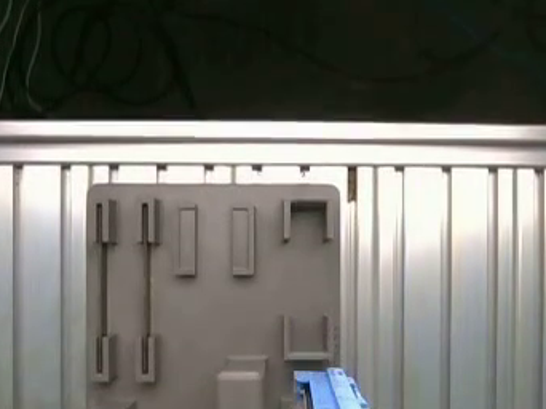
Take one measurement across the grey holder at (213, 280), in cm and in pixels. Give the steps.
Real size ≈ 20.5 cm
Opposite edges: (88, 316), (339, 316)
Size in the image = 339 − 88 = 251 px
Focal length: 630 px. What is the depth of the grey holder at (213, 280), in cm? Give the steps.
Depth = focal length × real size / size in the image = 630 × 20.5 / 251 = 51.5 cm
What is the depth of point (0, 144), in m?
0.526
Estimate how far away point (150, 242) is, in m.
0.499
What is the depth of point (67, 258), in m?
0.525
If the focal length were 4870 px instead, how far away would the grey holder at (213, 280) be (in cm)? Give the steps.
Depth = focal length × real size / size in the image = 4870 × 20.5 / 251 = 397.7 cm
